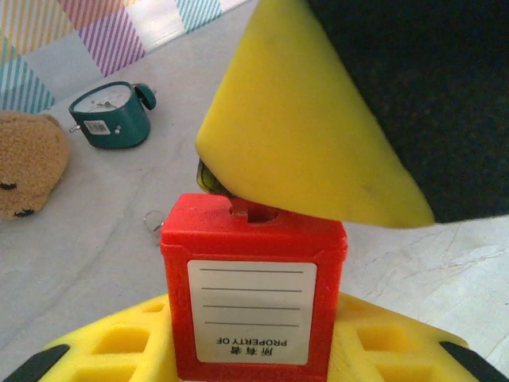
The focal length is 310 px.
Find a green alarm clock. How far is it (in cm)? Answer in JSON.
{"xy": [110, 115], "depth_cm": 36.4}
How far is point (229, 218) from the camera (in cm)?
6.7
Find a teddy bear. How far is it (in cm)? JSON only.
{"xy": [34, 142], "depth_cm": 33.0}
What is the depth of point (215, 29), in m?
0.576
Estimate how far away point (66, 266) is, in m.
0.311
